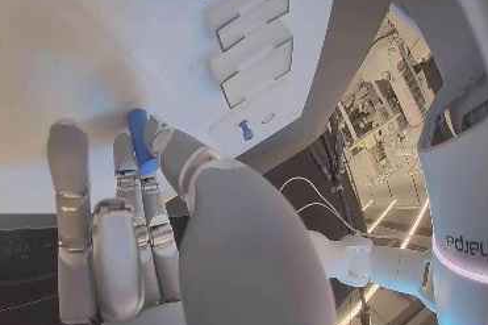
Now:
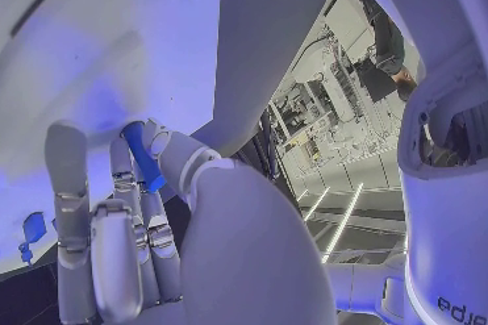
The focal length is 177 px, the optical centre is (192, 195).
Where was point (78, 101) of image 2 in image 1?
[258, 99]
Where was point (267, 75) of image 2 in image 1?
[336, 88]
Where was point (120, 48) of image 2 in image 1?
[279, 80]
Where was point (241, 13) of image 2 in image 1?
[324, 62]
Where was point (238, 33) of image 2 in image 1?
[322, 70]
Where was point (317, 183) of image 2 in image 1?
[384, 193]
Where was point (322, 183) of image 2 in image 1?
[389, 194]
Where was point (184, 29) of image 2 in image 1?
[301, 73]
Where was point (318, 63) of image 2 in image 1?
[385, 61]
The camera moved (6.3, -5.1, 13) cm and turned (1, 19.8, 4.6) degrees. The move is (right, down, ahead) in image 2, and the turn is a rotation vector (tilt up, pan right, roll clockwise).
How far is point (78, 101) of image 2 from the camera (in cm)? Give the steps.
Same point in image 1: (258, 99)
Lens distortion: too large to triangulate
Depth by eye ≈ 7.9 cm
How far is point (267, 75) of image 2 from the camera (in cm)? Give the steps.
Same point in image 1: (336, 88)
Lens distortion: too large to triangulate
Depth by eye ≈ 20.9 cm
